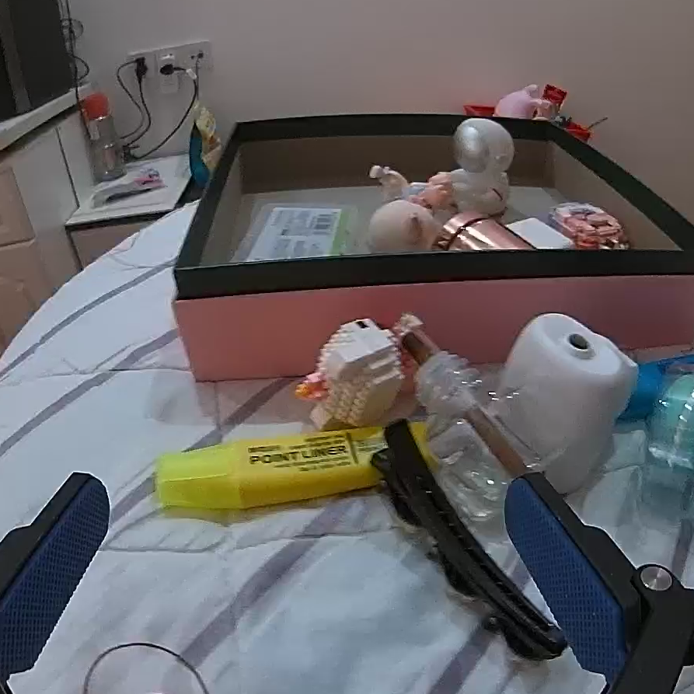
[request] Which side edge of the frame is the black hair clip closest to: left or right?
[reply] Right.
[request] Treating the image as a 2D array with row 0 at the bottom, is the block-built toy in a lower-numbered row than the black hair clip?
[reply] No.
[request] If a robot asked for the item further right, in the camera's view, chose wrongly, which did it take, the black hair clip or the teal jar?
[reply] The black hair clip.
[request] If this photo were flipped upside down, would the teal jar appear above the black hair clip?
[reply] No.
